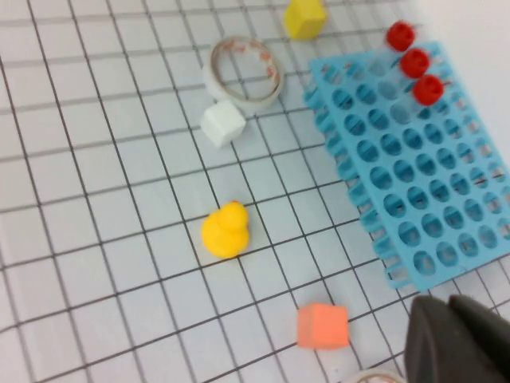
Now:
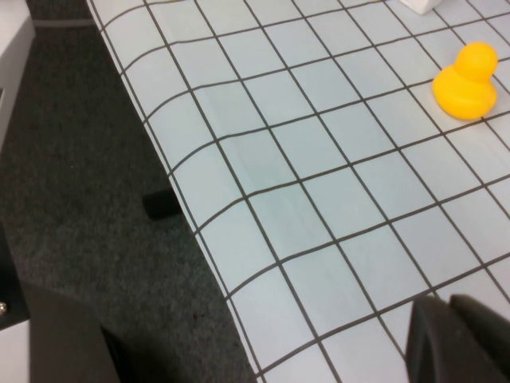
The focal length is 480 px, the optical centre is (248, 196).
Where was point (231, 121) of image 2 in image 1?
[20, 249]
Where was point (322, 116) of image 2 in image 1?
[104, 246]
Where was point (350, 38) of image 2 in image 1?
[150, 168]
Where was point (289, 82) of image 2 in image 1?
[84, 211]
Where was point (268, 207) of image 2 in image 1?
[34, 334]
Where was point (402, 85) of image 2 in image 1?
[181, 219]
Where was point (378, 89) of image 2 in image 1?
[160, 222]
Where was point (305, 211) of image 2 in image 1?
[66, 338]
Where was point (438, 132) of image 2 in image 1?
[197, 266]
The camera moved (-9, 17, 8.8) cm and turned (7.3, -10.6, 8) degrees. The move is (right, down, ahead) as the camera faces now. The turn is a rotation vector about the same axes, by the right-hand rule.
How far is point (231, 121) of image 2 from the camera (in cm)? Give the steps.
Match in image 1: (20, 249)
Lens distortion: small
Without the rotation = (20, 249) rotated by (-7.3, 10.6, -8) degrees = (130, 331)
Disparity in y = 331 - 121 = 210 px
Pixels from centre = 331 - 196 = 135 px
Depth = (focal length * move down - pixels from centre * move ahead) / disparity = (480 * 17 - 135 * 8.8) / 210 = (8160 - 1188) / 210 = 6972 / 210 = 33.2 cm
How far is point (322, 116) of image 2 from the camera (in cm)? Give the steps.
Match in image 1: (104, 246)
Lens distortion: small
Without the rotation = (104, 246) rotated by (-7.3, 10.6, -8) degrees = (207, 319)
Disparity in y = 319 - 116 = 203 px
Pixels from centre = 319 - 196 = 123 px
Depth = (focal length * move down - pixels from centre * move ahead) / disparity = (480 * 17 - 123 * 8.8) / 203 = (8160 - 1082.4) / 203 = 7077.6 / 203 = 34.9 cm
